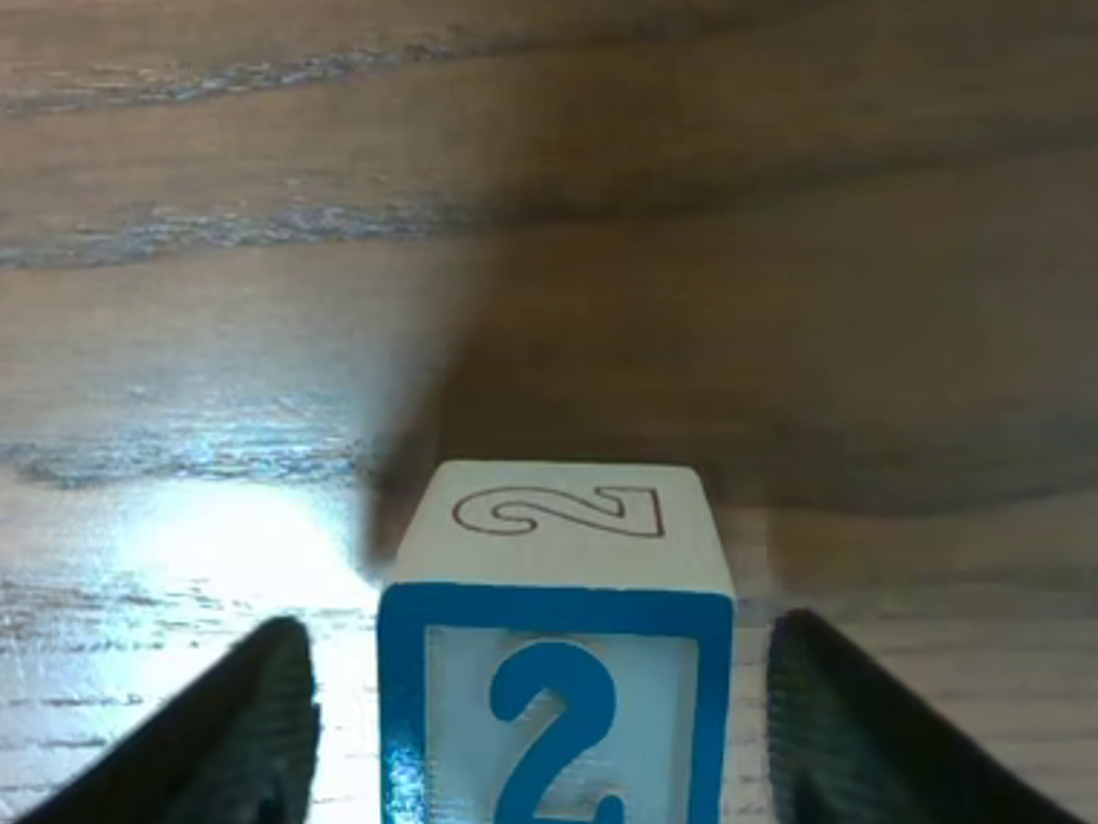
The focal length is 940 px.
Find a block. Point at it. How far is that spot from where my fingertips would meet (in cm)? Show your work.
Where the fingertips would meet: pixel (525, 687), depth ≈ 9.5 cm
Block: pixel (557, 597), depth ≈ 7.5 cm
Ahead = object depth − fingertip depth = 7.5 − 9.5 = -2.0 cm
Right of the fingertips ≈ 0.3 cm
Down from the fingertips ≈ -1.4 cm
Total distance = √(ahead² + right² + down²) = √((-2.0)² + 0.3² + (-1.4)²) = 2.5 cm
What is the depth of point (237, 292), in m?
0.103
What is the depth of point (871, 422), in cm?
10.1
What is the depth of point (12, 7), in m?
0.098
